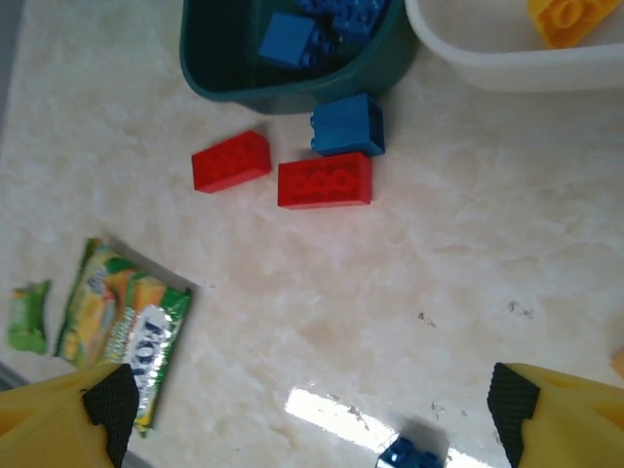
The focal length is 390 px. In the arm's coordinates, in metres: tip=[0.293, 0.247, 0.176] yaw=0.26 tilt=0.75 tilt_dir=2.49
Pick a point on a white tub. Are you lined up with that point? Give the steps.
White tub: at (488, 38)
Where the gripper would land, going straight down: (444, 322)
Gap right in the image: about 0.036 m
Gap up in the image: about 0.174 m
Image right, in the arm's axes = (cos(yaw), sin(yaw)) = (cos(0.26), sin(0.26)) = (0.966, 0.257)
Image up, in the arm's axes = (-sin(yaw), cos(yaw)) = (-0.257, 0.966)
Move = gap right * image right + gap up * image up = 0.036 * (0.966, 0.257) + 0.174 * (-0.257, 0.966) = (-0.010, 0.177) m
Target = tip + move = (0.293, 0.247) + (-0.010, 0.177) = (0.283, 0.424) m
Distance to move = sqrt((-0.010)^2 + 0.177^2) = 0.177 m
Lined up (within 0.02 m)? 0.177 >= 0.02, so no
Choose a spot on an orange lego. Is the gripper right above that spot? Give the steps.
Orange lego: at (564, 21)
Where the gripper would land, going straight down: (444, 322)
Gap right in the image: about 0.073 m
Gap up in the image: about 0.160 m
Image right, in the arm's axes = (cos(yaw), sin(yaw)) = (cos(0.26), sin(0.26)) = (0.966, 0.257)
Image up, in the arm's axes = (-sin(yaw), cos(yaw)) = (-0.257, 0.966)
Move = gap right * image right + gap up * image up = 0.073 * (0.966, 0.257) + 0.160 * (-0.257, 0.966) = (0.029, 0.173) m
Target = tip + move = (0.293, 0.247) + (0.029, 0.173) = (0.322, 0.420) m
Distance to move = sqrt(0.029^2 + 0.173^2) = 0.175 m
Lined up (within 0.02 m)? 0.175 >= 0.02, so no
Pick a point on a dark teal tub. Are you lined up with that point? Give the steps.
Dark teal tub: at (224, 68)
Where the gripper would land, going straight down: (444, 322)
Gap right in the image: about -0.153 m
Gap up in the image: about 0.195 m
Image right, in the arm's axes = (cos(yaw), sin(yaw)) = (cos(0.26), sin(0.26)) = (0.966, 0.257)
Image up, in the arm's axes = (-sin(yaw), cos(yaw)) = (-0.257, 0.966)
Move = gap right * image right + gap up * image up = -0.153 * (0.966, 0.257) + 0.195 * (-0.257, 0.966) = (-0.198, 0.149) m
Target = tip + move = (0.293, 0.247) + (-0.198, 0.149) = (0.095, 0.396) m
Distance to move = sqrt((-0.198)^2 + 0.149^2) = 0.248 m
Lined up (within 0.02 m)? 0.248 >= 0.02, so no
